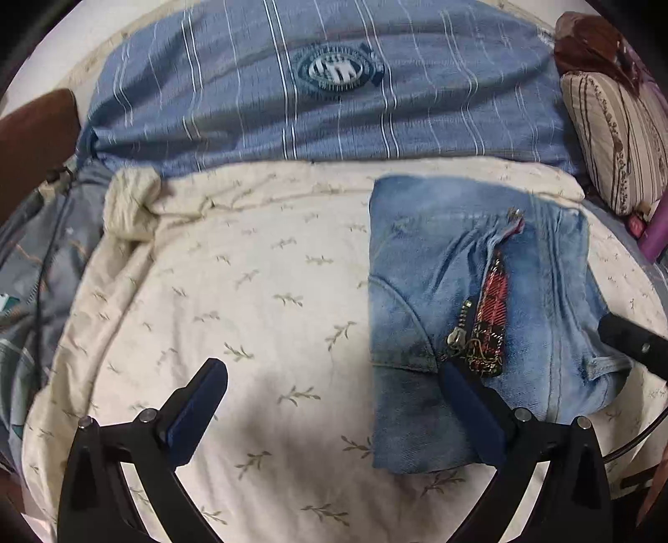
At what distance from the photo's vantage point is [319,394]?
0.488ft

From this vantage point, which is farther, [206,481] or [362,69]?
[362,69]

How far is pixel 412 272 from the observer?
5.86 inches

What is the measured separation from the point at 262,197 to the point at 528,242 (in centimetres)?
31.5

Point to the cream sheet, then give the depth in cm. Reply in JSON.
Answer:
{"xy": [251, 293], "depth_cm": 21.0}

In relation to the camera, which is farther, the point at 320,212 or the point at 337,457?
the point at 320,212

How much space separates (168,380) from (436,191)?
0.821 ft

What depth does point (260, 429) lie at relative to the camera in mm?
136

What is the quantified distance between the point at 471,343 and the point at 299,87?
1.299ft

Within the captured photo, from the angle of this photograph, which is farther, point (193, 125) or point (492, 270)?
point (193, 125)

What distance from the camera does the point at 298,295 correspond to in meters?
0.203

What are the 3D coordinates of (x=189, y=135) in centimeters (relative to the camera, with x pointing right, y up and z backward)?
(-22.7, 24.2, -30.7)

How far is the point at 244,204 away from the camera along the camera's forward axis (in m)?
0.325

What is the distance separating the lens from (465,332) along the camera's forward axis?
0.110 metres

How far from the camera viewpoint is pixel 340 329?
176mm

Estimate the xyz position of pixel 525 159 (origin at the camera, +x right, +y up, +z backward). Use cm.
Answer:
(36.3, 24.2, -33.6)

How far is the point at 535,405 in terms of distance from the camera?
2.87 inches

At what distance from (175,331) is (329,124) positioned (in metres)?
0.346
